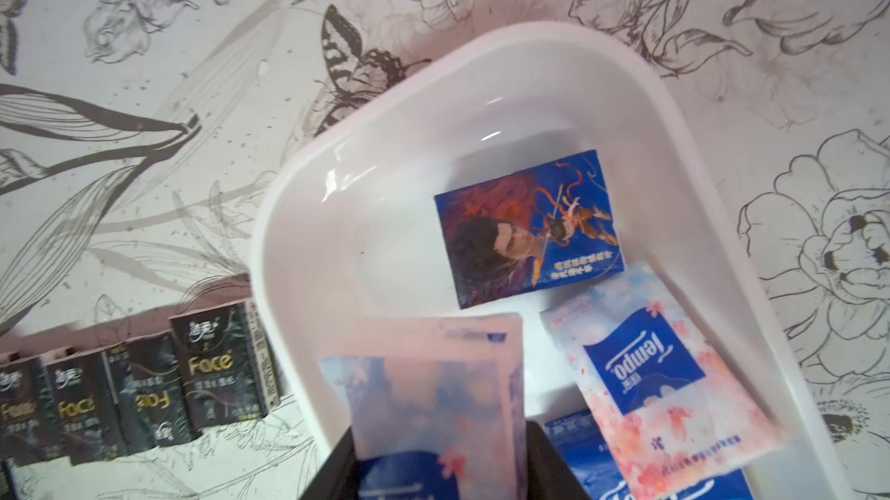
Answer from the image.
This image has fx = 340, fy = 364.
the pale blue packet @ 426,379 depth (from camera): 6.8 cm.
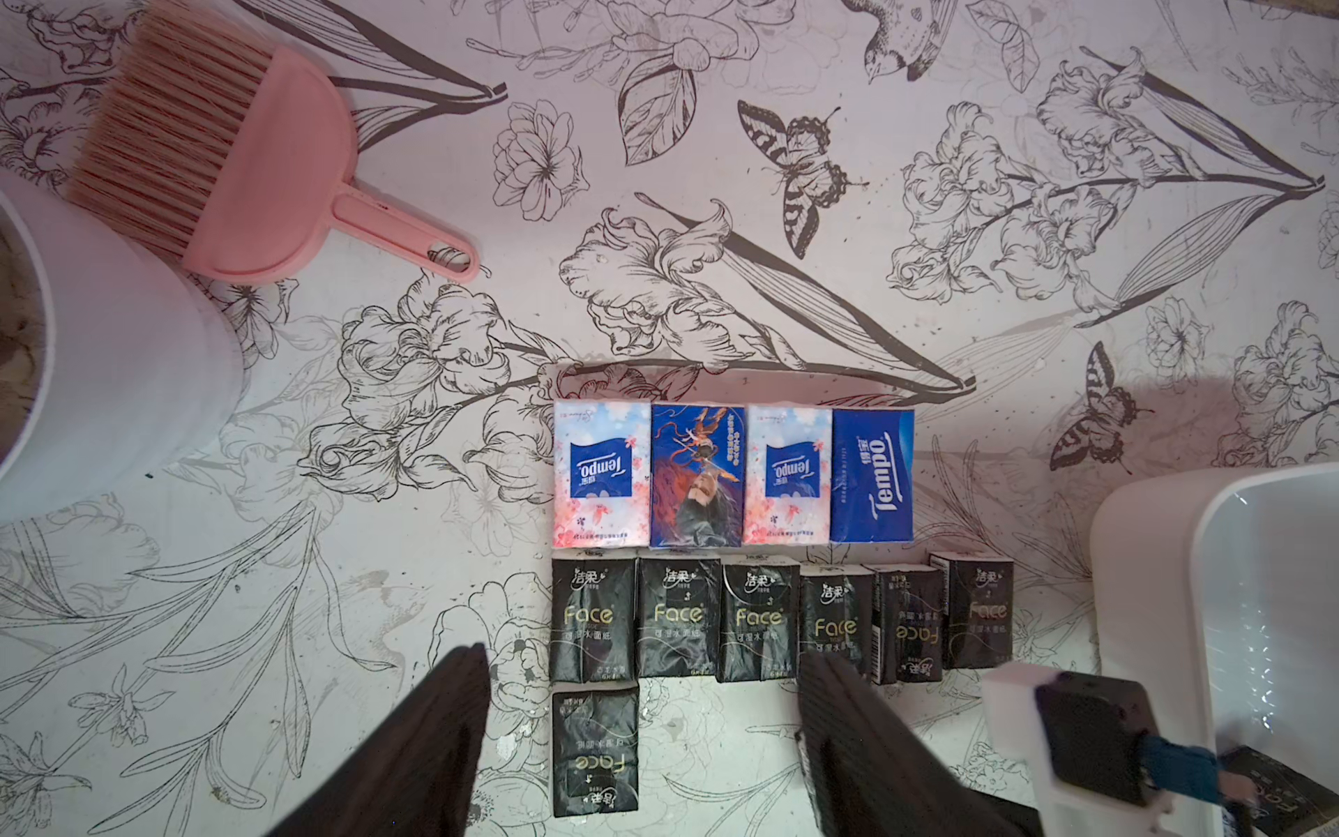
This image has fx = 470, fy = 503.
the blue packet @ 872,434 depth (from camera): 26.9 cm.
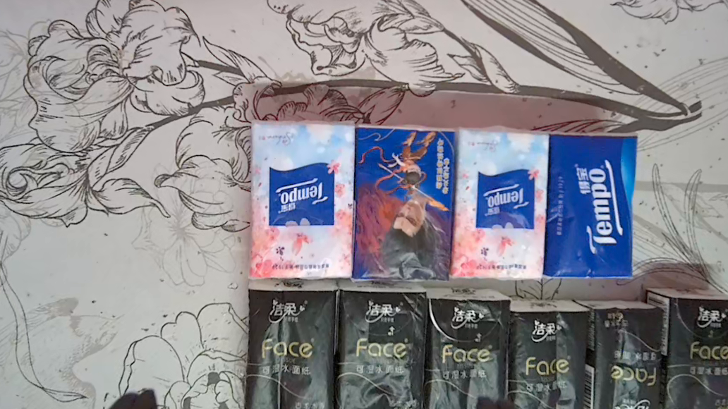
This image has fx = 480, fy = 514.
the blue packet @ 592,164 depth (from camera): 25.4 cm.
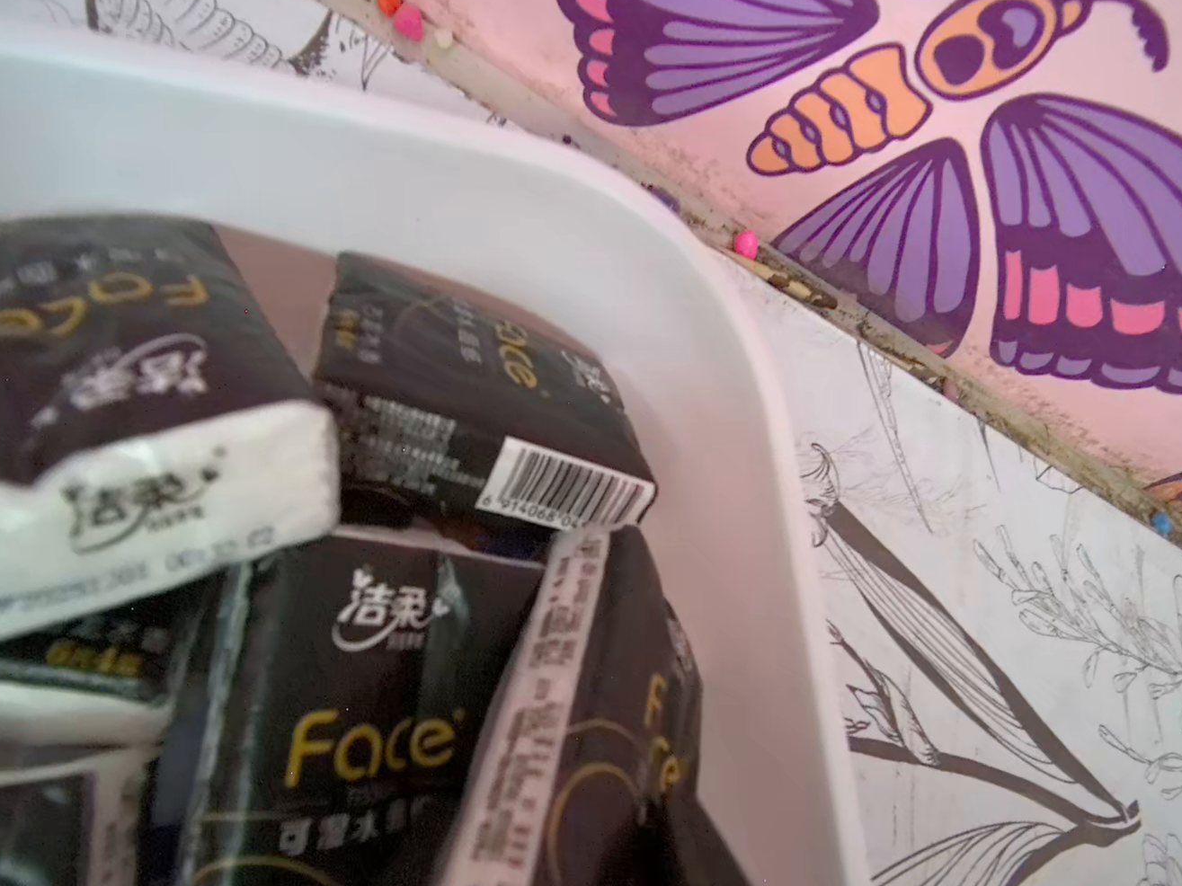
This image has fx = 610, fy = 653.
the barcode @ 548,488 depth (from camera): 10.7 cm.
